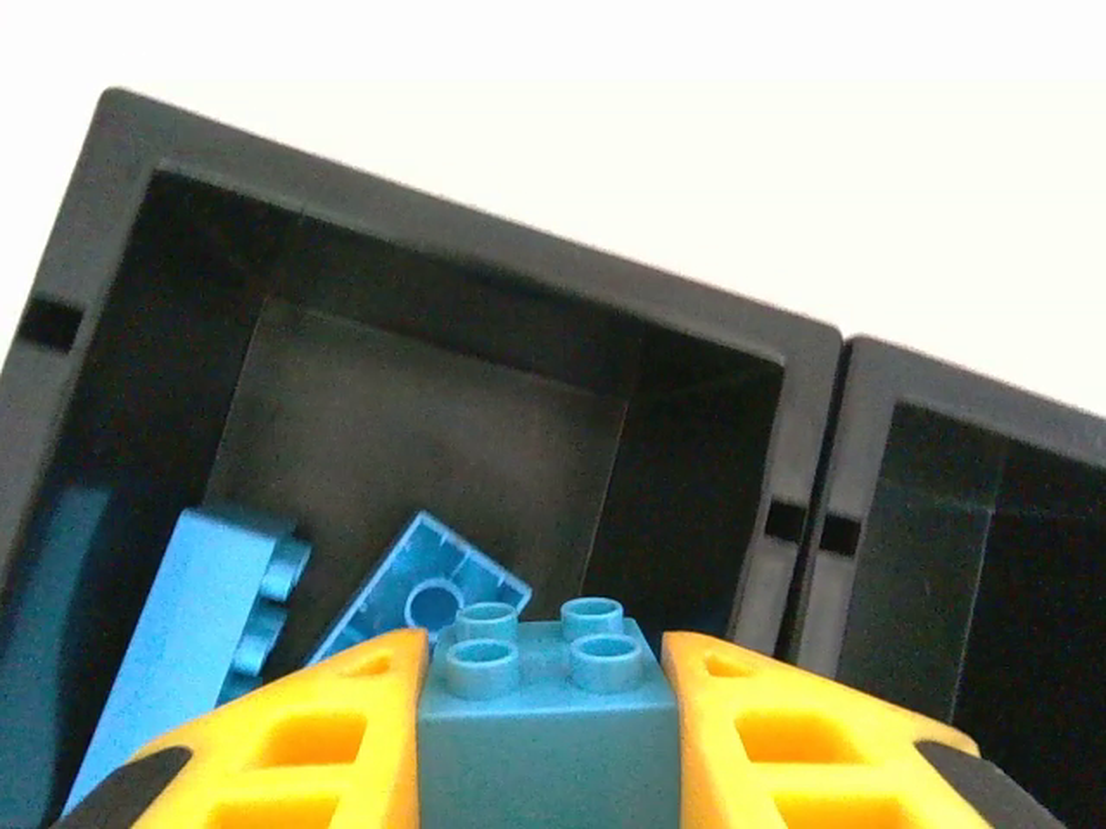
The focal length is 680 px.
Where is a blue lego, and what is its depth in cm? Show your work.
Position in the image: (546, 717)
Edge pixels: (419, 713), (676, 713)
Apparent size = 676 − 419 = 257 px
Actual size ≈ 2.8 cm
Distance = focal length × actual size / apparent size = 680 × 2.8 / 257 = 7.4 cm
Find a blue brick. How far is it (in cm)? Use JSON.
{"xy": [209, 626], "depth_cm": 13.2}
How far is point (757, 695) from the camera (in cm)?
7.1
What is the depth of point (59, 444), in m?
0.091
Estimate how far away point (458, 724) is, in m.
0.072
